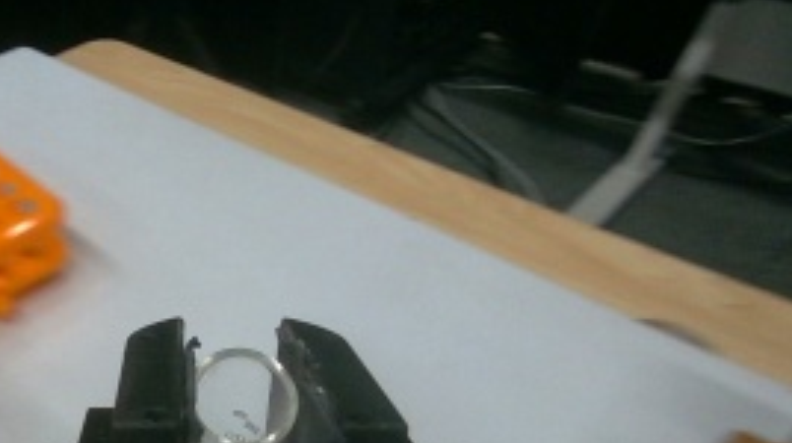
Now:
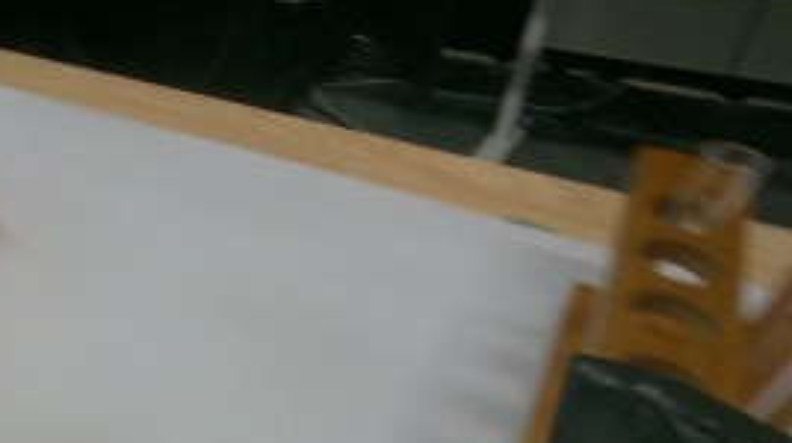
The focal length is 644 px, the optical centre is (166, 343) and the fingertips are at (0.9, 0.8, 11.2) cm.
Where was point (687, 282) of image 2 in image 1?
out of view
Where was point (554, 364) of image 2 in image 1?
out of view
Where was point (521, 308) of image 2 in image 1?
[662, 442]
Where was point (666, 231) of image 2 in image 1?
out of view
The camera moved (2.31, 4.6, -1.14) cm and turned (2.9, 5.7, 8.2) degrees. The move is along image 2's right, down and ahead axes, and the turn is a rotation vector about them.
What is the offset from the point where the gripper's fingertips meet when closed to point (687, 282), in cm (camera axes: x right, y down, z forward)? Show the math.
Same point in image 1: out of view, so can't triangulate
Estimated depth ≈ 19.5 cm
Right of the camera ≈ 16.0 cm
Down from the camera ≈ -1.9 cm
Offset = (right, down, depth) − fingertips = (16.0, -1.9, 19.5) − (0.9, 0.8, 11.2) = (15.1, -2.7, 8.3) cm
Between the fingers? no
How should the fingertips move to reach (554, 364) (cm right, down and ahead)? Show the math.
Same point in image 1: out of view, so can't triangulate
Estimated depth ≈ 27.3 cm
Right of the camera ≈ 16.6 cm
Down from the camera ≈ 0.9 cm
Offset = (right, down, depth) − fingertips = (16.6, 0.9, 27.3) − (0.9, 0.8, 11.2) = (15.7, 0.1, 16.1) cm
Between the fingers? no
